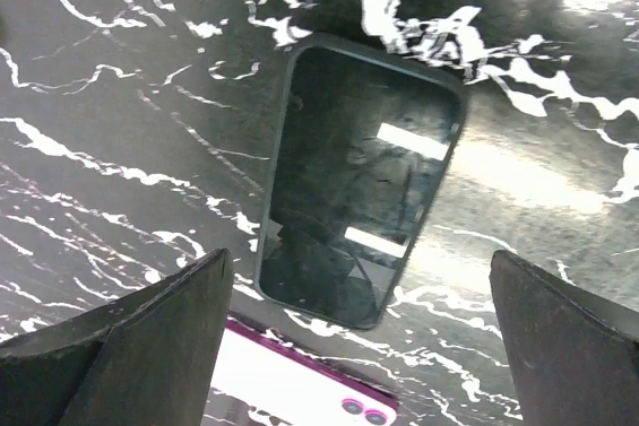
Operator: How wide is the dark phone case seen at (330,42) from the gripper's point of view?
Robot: 7.5 centimeters
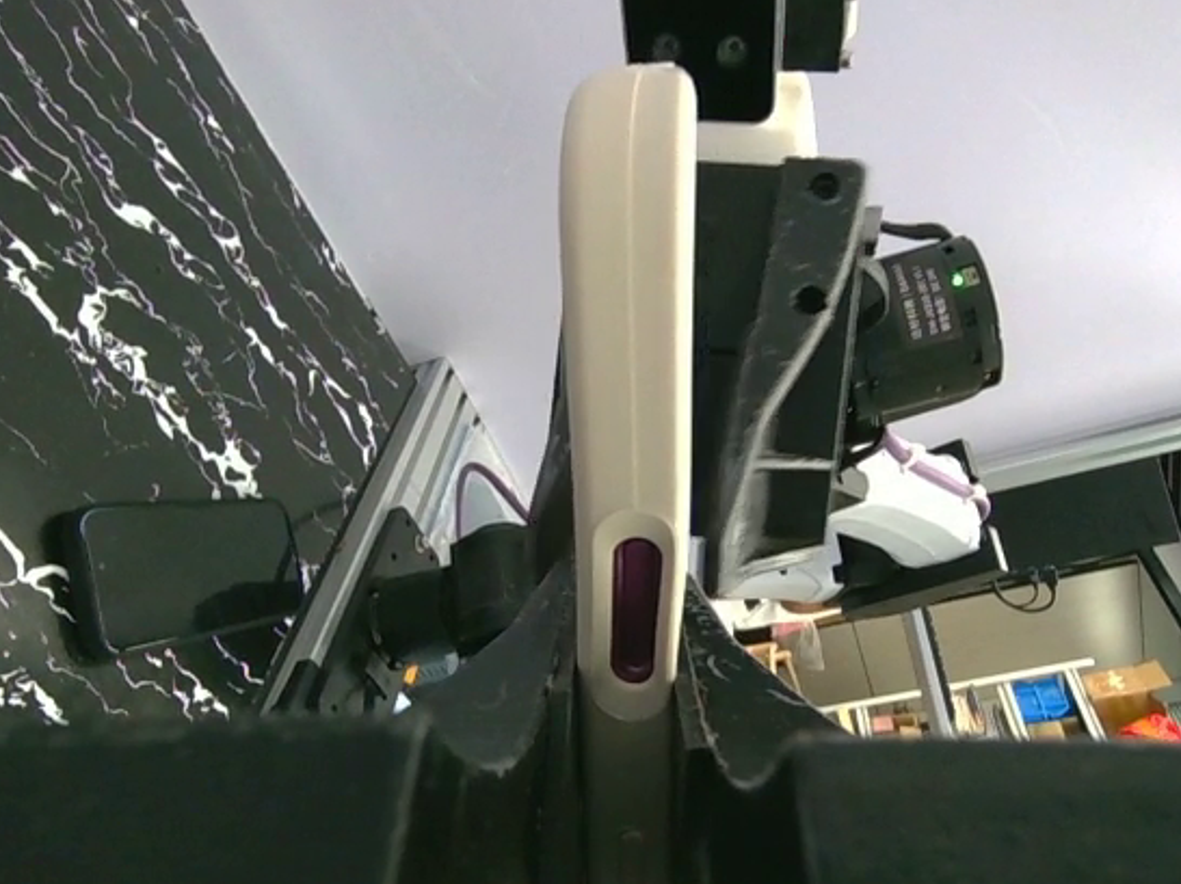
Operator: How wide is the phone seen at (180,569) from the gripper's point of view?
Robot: 7.4 centimeters
